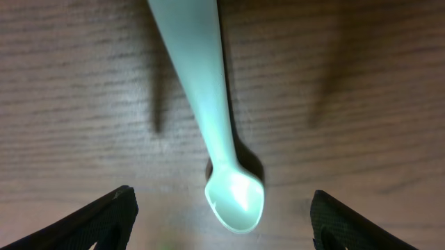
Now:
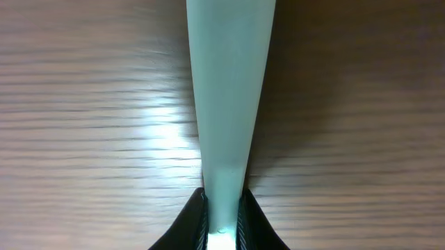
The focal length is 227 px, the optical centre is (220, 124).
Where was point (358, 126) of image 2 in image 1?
[271, 35]
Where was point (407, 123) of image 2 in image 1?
[315, 28]
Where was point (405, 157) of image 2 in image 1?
[317, 65]
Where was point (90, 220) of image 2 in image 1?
[38, 161]
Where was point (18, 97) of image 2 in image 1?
out of view
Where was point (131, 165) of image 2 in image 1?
[63, 96]
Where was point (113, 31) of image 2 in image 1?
out of view
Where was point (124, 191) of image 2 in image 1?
[64, 125]
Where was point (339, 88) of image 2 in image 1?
out of view
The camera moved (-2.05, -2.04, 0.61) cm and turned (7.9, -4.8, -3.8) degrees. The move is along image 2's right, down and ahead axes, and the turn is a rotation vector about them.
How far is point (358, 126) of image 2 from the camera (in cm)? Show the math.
In image 1: (271, 35)
Lens distortion: small
Without the rotation = (271, 35) rotated by (-7.9, 4.8, 3.8) degrees = (294, 72)
Parallax in x = 294 - 358 = -64 px
Pixels from centre = 294 - 220 = 74 px
Depth = (focal length * move right - pixels from centre * move ahead) / parallax = (227 * (-2.05) - 74 * 0.61) / (-64) = (-465.35 - 45.14) / (-64) = -510.49 / (-64) = 8.0 cm
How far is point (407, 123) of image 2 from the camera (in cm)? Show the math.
In image 1: (315, 28)
Lens distortion: small
Without the rotation = (315, 28) rotated by (-7.9, 4.8, 3.8) degrees = (338, 67)
Parallax in x = 338 - 407 = -69 px
Pixels from centre = 338 - 220 = 118 px
Depth = (focal length * move right - pixels from centre * move ahead) / parallax = (227 * (-2.05) - 118 * 0.61) / (-69) = (-465.35 - 71.98) / (-69) = -537.33 / (-69) = 7.8 cm
